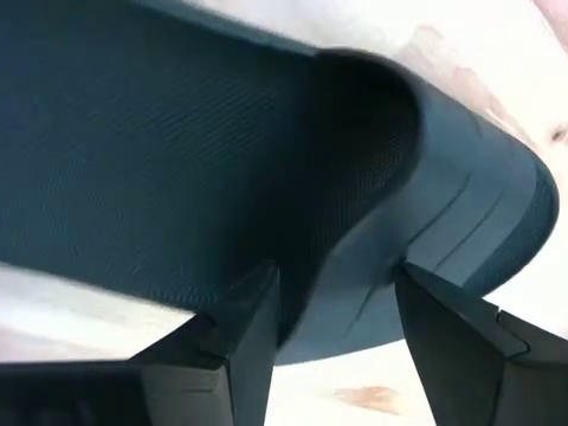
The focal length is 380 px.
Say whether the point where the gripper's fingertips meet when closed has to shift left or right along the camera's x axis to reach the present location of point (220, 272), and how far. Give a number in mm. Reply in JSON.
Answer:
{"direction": "left", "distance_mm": 41}

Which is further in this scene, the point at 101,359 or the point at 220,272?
the point at 101,359

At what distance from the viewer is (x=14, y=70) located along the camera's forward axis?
0.108 metres

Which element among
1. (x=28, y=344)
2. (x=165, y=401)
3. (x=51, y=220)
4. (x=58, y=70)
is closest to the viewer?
(x=165, y=401)

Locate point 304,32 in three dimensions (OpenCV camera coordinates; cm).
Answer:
(0.7, -5.7, 12.3)

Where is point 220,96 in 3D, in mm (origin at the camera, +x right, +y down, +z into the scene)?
(-19, -36, 120)

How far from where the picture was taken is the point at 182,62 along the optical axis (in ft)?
0.374

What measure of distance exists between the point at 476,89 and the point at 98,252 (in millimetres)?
153

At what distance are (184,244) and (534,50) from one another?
15.3 cm

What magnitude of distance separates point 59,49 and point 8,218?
0.185 ft

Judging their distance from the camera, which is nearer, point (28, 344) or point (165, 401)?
point (165, 401)

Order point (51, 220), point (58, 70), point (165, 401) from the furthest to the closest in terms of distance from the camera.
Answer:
point (51, 220)
point (58, 70)
point (165, 401)

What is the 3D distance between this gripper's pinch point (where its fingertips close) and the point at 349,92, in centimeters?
5.7

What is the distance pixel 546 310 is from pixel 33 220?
279mm

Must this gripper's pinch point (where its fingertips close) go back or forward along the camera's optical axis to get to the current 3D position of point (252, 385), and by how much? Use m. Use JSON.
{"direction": "back", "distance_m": 0.038}

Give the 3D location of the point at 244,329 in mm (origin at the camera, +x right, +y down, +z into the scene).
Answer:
(-7, 20, 67)

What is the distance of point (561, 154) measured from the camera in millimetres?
174

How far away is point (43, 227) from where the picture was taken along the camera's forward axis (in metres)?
0.131

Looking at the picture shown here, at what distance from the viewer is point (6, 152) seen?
11.8cm

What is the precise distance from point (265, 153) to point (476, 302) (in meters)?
0.079

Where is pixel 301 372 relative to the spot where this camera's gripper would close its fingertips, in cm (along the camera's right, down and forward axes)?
(-0.9, 6.7, 9.9)

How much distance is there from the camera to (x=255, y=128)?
0.126 meters

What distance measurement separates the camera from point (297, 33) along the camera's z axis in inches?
4.81

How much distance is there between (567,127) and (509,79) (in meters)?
0.046

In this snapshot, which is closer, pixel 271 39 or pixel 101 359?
pixel 271 39

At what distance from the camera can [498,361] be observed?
6.0 cm

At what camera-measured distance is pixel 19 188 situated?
0.405 ft
